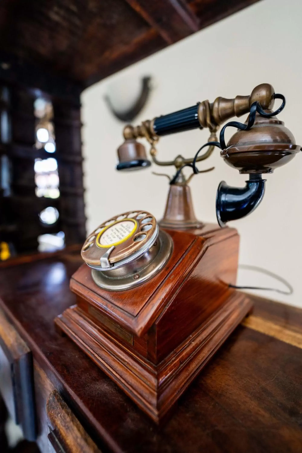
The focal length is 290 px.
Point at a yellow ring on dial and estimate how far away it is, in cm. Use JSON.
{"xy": [118, 241], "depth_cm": 28.6}
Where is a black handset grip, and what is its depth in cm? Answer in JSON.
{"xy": [177, 121], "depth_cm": 33.4}
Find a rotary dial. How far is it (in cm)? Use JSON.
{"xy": [120, 239], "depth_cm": 28.7}
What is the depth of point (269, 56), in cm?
39.8
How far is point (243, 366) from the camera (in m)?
0.280
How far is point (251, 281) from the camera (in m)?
0.480
